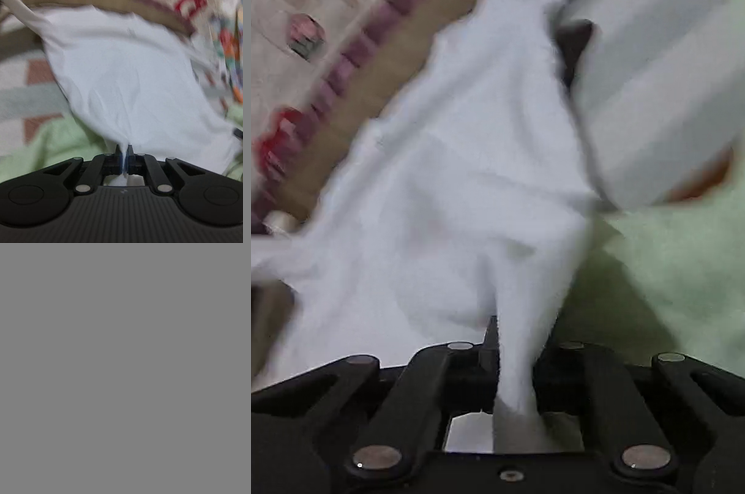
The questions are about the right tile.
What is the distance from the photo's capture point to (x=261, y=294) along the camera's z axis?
28.77 inches

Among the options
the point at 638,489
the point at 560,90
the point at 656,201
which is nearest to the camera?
the point at 638,489

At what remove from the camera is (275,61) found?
655 millimetres

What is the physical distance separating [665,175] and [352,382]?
0.532 feet

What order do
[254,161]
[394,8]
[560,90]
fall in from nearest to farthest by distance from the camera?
[560,90]
[394,8]
[254,161]

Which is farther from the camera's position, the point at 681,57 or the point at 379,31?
the point at 379,31

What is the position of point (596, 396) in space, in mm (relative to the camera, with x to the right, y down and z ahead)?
(17, 27, 77)

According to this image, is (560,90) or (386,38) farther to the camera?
(386,38)

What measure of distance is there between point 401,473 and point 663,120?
204 millimetres

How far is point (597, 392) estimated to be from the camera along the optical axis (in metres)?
0.078

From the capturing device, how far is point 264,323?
708mm

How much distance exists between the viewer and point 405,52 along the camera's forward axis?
661mm

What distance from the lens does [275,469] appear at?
52mm

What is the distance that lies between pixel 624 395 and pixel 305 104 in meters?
0.781

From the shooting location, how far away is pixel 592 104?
0.266 metres

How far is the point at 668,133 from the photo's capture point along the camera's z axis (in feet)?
0.666

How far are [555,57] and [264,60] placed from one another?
57.8 centimetres

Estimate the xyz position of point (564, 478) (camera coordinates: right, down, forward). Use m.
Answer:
(0.009, 0.031, 0.055)

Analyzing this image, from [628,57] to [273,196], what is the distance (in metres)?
0.810

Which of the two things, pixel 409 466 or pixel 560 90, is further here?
pixel 560 90

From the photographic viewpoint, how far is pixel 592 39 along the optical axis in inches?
11.92

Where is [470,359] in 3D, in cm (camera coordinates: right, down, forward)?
(-0.6, 2.6, 10.2)

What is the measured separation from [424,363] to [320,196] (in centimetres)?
85.0
